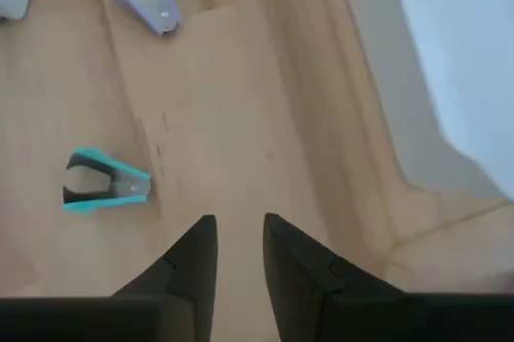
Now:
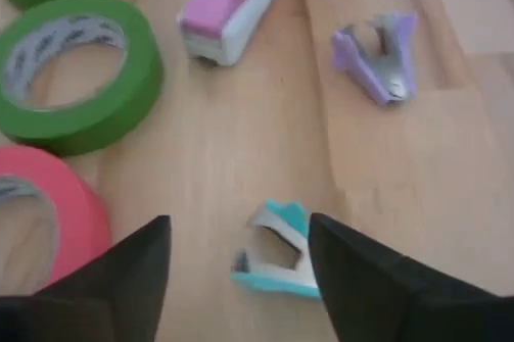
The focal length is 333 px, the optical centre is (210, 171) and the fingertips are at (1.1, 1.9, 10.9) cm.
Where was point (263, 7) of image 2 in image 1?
out of view
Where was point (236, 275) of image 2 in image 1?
[66, 205]
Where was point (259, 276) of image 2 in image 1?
[79, 203]
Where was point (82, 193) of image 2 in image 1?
out of view
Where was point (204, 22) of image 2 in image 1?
out of view
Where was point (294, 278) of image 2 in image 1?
[106, 197]
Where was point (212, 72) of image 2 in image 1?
[5, 28]
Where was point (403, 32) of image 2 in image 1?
out of view
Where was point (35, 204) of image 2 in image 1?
out of view
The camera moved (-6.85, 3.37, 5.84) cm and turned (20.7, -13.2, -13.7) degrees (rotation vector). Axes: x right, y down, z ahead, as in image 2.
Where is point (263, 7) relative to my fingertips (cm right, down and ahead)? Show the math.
Same point in image 1: out of view, so can't triangulate
Depth by eye ≈ 22.7 cm
Right of the camera = (x − centre x) × depth / focal length = (263 − 210) × 22.7 / 333 = 3.6 cm
Down from the camera = (y − centre y) × depth / focal length = (7 − 171) × 22.7 / 333 = -11.2 cm
Offset = (right, down, depth) − fingertips = (3.6, -11.2, 22.7) − (1.1, 1.9, 10.9) = (2.5, -13.1, 11.8) cm
Would closing now pinch that exact spot? no
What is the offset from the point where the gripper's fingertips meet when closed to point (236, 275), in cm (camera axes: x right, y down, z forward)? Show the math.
Same point in image 1: (66, 205)
Lens distortion: small
Corrected for the turn = (66, 205) rotated by (-20.7, 13.2, 13.7) degrees = (123, 300)
Parallax in x = 123 − 236 = -113 px
Pixels from centre = 123 − 210 = -87 px
Depth = (focal length × move right − pixels from centre × move ahead) / parallax = (333 × (-6.85) − (-87) × 5.84) / (-113) = (-2281.05 − (-508.08)) / (-113) = -1772.97 / (-113) = 15.7 cm
Right of the camera = (x − centre x) × depth / focal length = (236 − 210) × 15.7 / 333 = 1.2 cm
Down from the camera = (y − centre y) × depth / focal length = (275 − 171) × 15.7 / 333 = 4.9 cm
Offset = (right, down, depth) − fingertips = (1.2, 4.9, 15.7) − (1.1, 1.9, 10.9) = (0.1, 3.0, 4.8) cm
Would closing now pinch that exact spot? no
